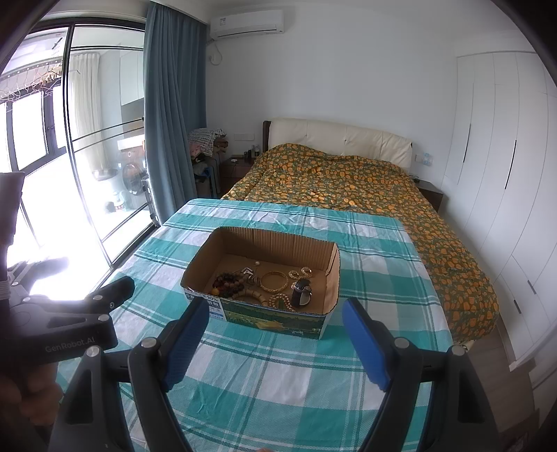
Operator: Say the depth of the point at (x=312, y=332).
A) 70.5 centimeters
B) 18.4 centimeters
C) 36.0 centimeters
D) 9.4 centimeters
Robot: C)
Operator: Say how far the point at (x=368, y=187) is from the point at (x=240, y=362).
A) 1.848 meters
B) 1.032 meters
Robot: A)
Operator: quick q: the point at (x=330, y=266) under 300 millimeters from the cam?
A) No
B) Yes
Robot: A)
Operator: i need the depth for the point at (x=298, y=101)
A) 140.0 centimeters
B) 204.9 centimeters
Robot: B)
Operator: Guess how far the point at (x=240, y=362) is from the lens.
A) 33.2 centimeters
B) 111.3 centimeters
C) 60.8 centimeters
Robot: A)
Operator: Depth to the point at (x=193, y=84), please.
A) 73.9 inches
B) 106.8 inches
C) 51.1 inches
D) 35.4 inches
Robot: A)
